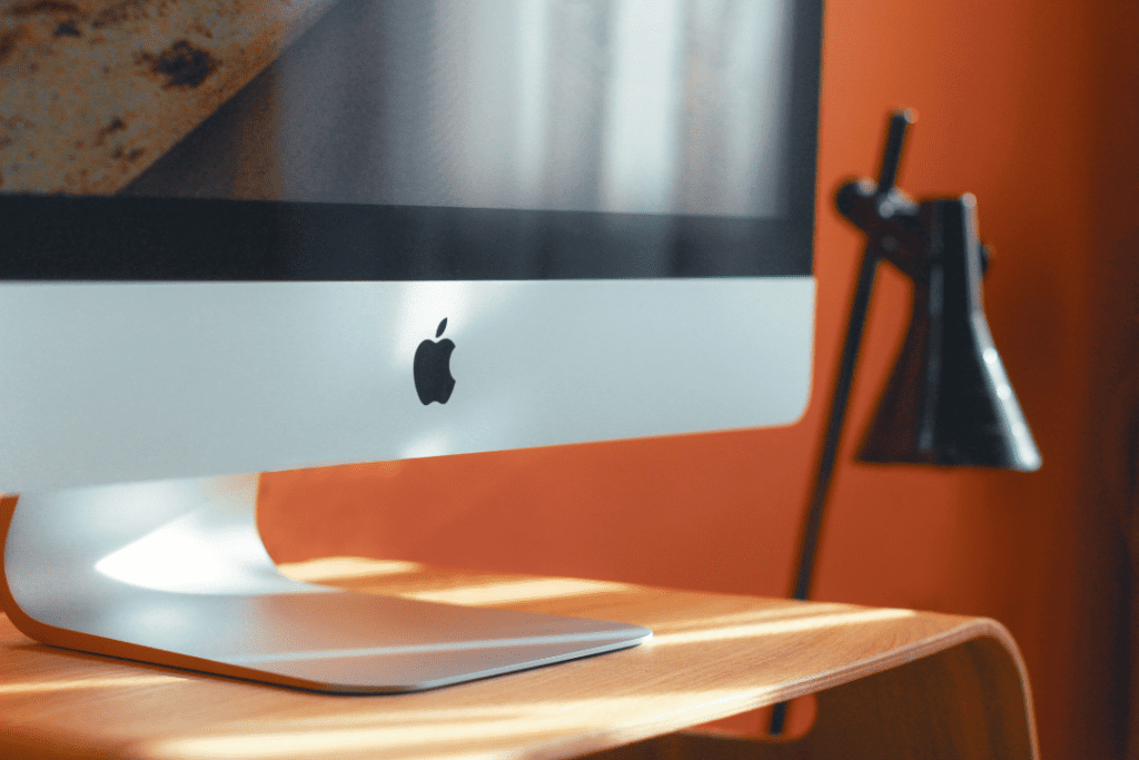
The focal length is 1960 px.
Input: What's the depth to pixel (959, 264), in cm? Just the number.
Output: 117.2
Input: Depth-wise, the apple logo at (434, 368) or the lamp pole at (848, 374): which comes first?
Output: apple logo
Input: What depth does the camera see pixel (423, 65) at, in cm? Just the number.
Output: 81.9
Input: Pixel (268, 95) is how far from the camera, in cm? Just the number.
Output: 77.5
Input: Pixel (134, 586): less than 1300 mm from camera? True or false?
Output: true
